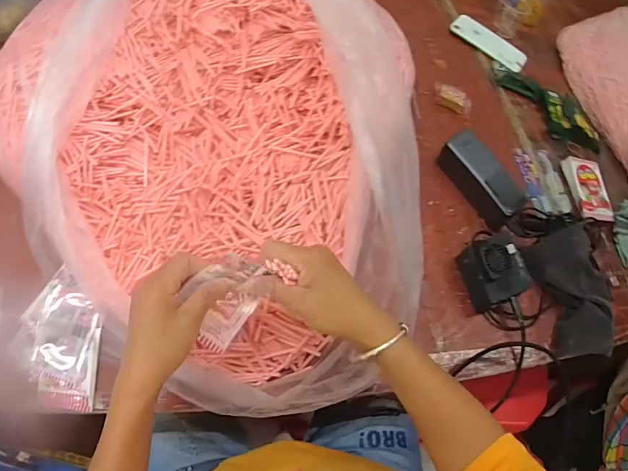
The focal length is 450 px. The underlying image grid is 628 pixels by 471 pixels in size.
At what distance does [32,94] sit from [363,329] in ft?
1.564

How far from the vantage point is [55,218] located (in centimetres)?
45.1

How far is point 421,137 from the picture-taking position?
2.080 feet

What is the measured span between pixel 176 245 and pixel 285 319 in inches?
5.84

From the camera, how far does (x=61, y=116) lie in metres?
0.460

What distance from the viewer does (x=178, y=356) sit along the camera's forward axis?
13.92 inches

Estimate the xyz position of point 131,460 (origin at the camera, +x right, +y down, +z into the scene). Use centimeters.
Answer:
(-14.8, 19.4, 32.3)

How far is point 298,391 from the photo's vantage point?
0.424 m

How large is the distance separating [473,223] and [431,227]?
6.6 centimetres

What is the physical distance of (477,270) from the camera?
0.510 meters

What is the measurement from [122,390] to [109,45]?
1.360ft

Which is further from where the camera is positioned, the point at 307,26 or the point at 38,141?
the point at 307,26

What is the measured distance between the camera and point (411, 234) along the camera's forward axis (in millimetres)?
481

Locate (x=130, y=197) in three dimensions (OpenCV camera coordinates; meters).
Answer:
(-0.214, -0.048, 0.491)

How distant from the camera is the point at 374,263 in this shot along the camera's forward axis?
503 mm

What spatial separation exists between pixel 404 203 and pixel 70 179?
0.383 meters

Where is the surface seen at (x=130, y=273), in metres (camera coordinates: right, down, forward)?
(-0.202, 0.041, 0.463)

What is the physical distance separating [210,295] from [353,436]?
0.353 metres

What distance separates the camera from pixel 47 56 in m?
0.475
